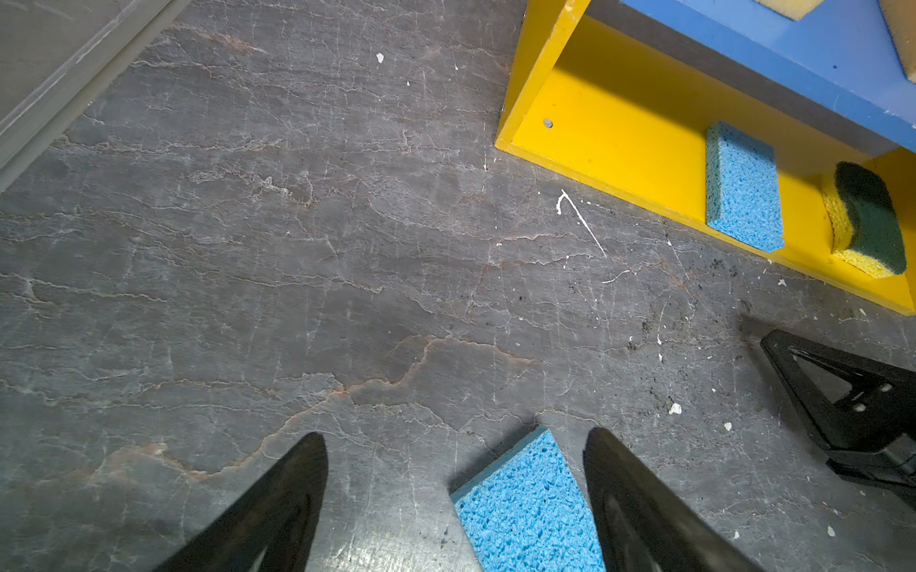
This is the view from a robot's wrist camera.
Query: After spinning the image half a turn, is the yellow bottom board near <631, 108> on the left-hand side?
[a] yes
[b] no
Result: a
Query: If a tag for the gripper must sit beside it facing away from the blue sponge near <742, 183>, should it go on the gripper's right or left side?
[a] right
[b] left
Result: b
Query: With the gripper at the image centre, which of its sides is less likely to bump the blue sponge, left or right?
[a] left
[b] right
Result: a
